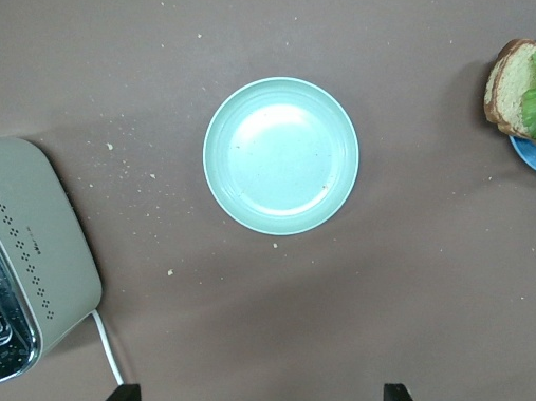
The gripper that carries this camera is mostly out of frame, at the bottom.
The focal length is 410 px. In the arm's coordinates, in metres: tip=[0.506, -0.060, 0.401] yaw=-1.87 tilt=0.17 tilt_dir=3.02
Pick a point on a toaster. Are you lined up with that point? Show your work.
Toaster: at (24, 283)
Spot straight below the gripper: (272, 210)
Error right in the image ≈ -0.243 m
Error up in the image ≈ -0.036 m
Image right, in the arm's axes = (cos(yaw), sin(yaw)) = (cos(-1.87), sin(-1.87)) = (-0.295, -0.956)
Image up, in the arm's axes = (-sin(yaw), cos(yaw)) = (0.956, -0.295)
Move = error right × image right + error up × image up = -0.243 × (-0.295, -0.956) + (-0.036) × (0.956, -0.295) = (0.037, 0.243) m
Target = tip + move = (0.506, -0.060) + (0.037, 0.243) = (0.543, 0.183) m
Distance to move = √(0.037² + 0.243²) = 0.246 m
Lined up (within 0.02 m)? 0.246 ≥ 0.02, so no
